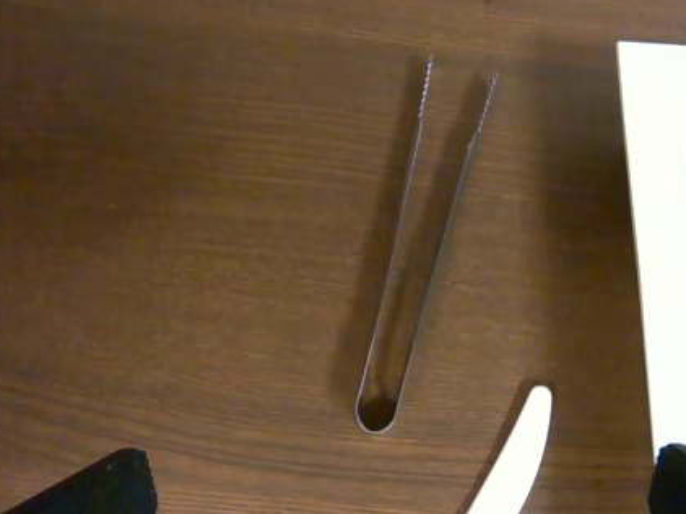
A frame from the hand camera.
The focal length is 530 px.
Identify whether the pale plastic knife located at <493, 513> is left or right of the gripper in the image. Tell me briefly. Looks like right.
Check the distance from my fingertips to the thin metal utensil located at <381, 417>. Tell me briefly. Around 193 millimeters, I'd say.
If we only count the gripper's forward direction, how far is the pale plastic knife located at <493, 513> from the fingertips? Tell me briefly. Approximately 123 millimeters.
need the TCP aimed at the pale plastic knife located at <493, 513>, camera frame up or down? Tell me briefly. Needs to go down.
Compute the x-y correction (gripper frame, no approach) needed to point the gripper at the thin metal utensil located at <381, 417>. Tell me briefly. Go 13 millimeters to the left and 115 millimeters down.
